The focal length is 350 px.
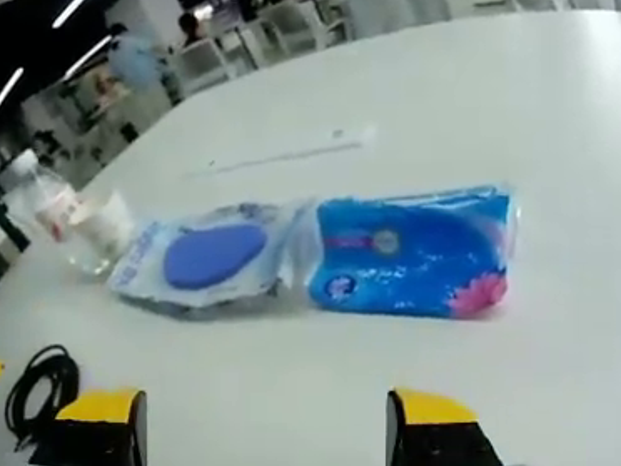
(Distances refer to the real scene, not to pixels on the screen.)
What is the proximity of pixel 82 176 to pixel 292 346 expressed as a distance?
4852 mm

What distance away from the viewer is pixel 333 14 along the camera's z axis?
8.582 feet

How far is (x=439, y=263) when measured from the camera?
0.210 meters

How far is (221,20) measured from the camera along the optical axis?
3.035 metres

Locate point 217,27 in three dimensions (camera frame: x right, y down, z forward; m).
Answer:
(-0.868, -2.093, 3.060)

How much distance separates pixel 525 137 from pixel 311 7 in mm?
2654

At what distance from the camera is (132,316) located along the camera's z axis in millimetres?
292

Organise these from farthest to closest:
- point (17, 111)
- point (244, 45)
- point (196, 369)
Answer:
point (17, 111) → point (244, 45) → point (196, 369)

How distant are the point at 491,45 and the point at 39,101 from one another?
17.420 feet

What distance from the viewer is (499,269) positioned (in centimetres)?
18.2

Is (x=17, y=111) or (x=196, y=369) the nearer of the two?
(x=196, y=369)

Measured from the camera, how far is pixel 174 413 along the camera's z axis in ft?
0.645

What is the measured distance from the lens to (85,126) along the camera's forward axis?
4097mm

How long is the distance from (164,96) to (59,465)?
3.886 metres

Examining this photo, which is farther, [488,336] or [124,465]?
[488,336]

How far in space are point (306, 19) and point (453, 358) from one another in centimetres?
277.8

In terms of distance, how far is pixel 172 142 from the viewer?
71.1 cm

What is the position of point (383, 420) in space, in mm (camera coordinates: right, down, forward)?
(39, 92, 157)

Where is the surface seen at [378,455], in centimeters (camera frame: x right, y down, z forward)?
(3.6, 10.5, 14.3)

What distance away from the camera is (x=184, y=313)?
0.271 metres

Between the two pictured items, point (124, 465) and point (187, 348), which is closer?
point (124, 465)

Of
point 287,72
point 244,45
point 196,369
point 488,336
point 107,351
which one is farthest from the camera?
point 244,45

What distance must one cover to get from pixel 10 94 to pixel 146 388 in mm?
5393
